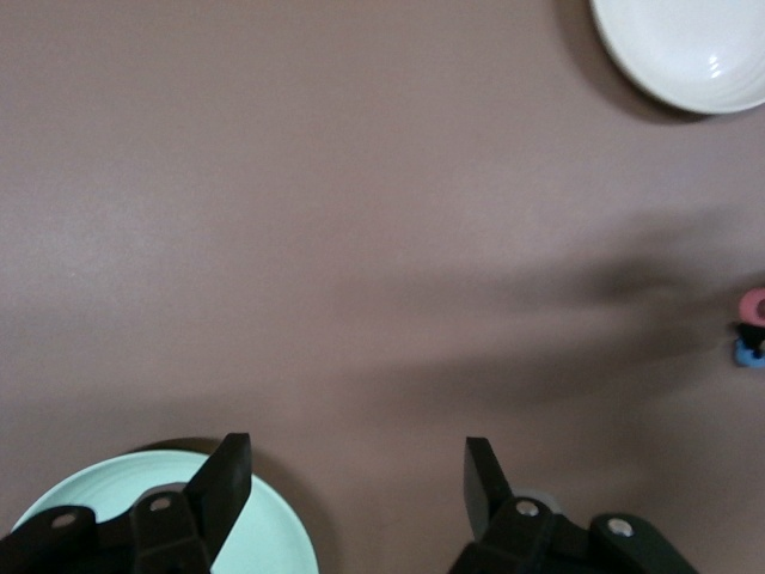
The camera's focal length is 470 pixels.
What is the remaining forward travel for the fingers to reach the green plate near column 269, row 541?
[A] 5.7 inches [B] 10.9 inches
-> [A] 5.7 inches
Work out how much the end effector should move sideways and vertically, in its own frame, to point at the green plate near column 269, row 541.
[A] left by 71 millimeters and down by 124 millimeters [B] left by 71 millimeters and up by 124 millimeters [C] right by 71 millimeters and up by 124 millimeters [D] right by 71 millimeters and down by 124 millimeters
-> [A] left by 71 millimeters and down by 124 millimeters
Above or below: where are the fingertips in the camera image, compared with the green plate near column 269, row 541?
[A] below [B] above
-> [B] above
